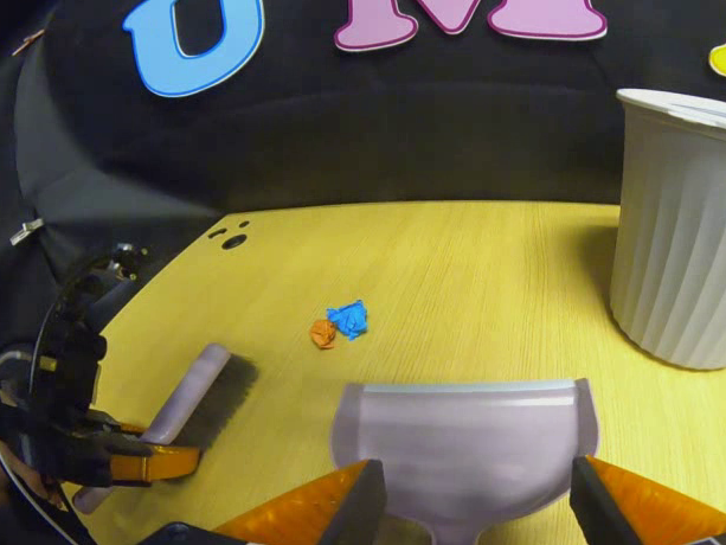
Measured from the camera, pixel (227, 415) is 0.35 meters away.
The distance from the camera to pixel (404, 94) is 0.50 meters.
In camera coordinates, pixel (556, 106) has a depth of 0.44 meters.
